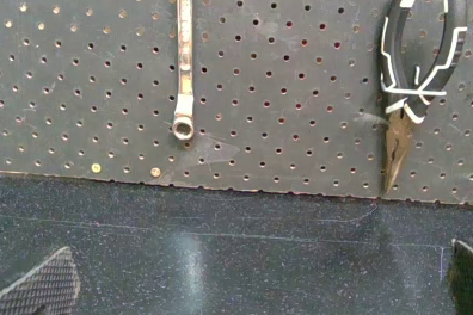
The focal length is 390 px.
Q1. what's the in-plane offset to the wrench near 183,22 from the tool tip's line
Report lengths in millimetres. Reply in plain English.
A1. Slide 68 millimeters to the left and 12 millimeters up.

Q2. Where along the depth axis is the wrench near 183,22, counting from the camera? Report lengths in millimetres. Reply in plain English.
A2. That's 295 millimeters.

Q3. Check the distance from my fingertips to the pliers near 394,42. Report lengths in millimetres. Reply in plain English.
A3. 242 millimeters away.

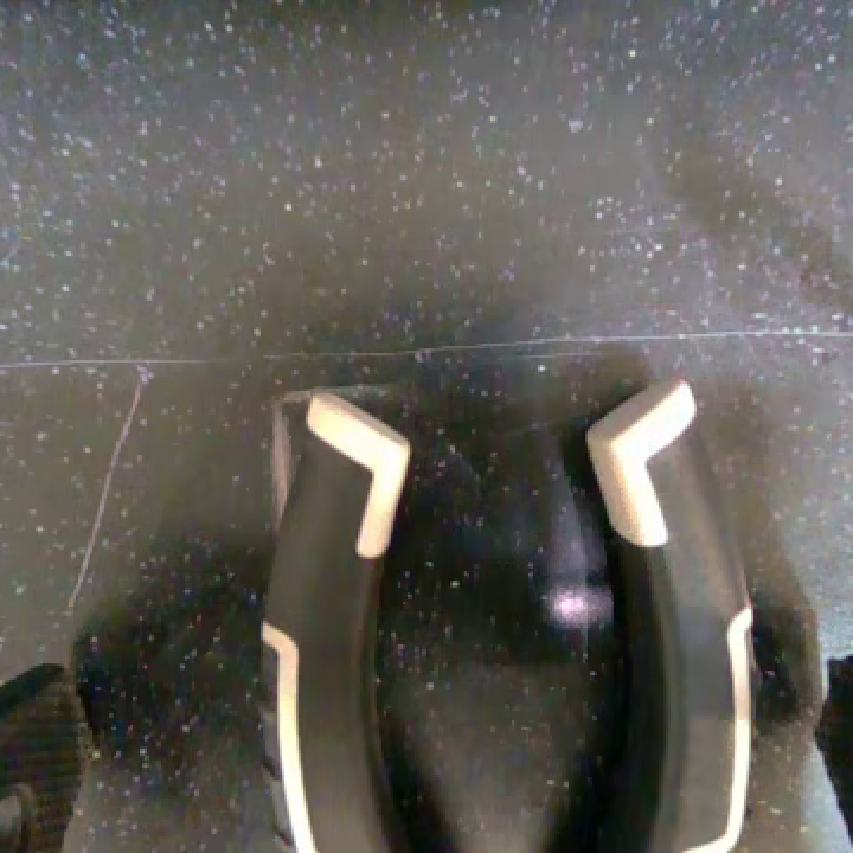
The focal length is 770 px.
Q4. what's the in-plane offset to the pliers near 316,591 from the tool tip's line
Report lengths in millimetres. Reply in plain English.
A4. Slide 13 millimeters to the left and 23 millimeters up.

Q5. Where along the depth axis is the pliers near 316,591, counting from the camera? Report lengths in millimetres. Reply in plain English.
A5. That's 82 millimeters.

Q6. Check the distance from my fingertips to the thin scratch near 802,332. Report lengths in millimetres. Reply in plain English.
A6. 67 millimeters away.

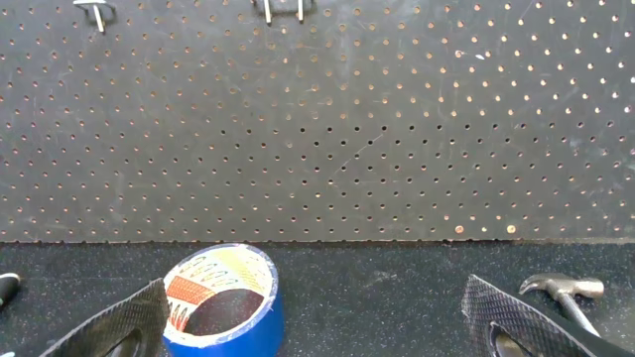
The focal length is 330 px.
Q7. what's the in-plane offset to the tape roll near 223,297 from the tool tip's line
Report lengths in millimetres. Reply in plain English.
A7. Slide 82 millimeters to the left and 146 millimeters down.

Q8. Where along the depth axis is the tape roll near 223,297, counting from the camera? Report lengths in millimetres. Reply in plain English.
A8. That's 279 millimeters.

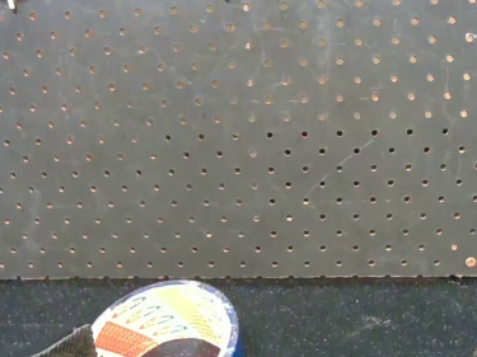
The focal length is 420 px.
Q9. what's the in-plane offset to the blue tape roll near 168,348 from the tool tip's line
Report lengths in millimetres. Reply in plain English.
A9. Slide 82 millimeters to the left and 146 millimeters down.

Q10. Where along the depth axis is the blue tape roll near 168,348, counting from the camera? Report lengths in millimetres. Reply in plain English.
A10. That's 279 millimeters.

